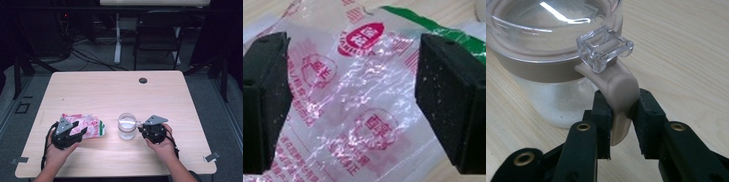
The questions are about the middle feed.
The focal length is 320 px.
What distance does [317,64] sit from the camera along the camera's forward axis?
0.536 ft

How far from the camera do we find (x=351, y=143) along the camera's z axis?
14.4 cm

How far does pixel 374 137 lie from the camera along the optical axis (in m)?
0.145

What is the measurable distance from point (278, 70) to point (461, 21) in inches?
7.69

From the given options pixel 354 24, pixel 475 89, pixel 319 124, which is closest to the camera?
pixel 475 89

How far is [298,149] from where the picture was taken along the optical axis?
0.141m

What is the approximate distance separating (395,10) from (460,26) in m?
0.038

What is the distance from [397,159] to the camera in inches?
5.45

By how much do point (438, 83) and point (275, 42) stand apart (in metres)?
0.051

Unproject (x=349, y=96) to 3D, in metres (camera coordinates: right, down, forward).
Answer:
(-0.007, 0.003, 0.155)

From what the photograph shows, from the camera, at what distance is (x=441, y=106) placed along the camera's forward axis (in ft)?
0.311

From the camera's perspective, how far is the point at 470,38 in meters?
0.162

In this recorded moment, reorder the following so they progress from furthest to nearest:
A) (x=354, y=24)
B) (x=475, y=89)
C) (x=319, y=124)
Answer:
1. (x=354, y=24)
2. (x=319, y=124)
3. (x=475, y=89)

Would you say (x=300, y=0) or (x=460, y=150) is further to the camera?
(x=300, y=0)

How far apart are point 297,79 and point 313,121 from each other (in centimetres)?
2.3

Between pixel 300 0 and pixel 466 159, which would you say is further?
pixel 300 0

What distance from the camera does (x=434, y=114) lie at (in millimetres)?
101

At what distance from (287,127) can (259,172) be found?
0.206ft

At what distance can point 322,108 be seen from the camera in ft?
0.499

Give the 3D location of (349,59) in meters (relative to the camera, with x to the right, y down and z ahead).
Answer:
(-0.008, -0.017, 0.165)

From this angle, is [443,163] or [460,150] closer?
[460,150]

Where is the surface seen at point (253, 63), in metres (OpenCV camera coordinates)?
(-0.031, -0.008, 0.084)
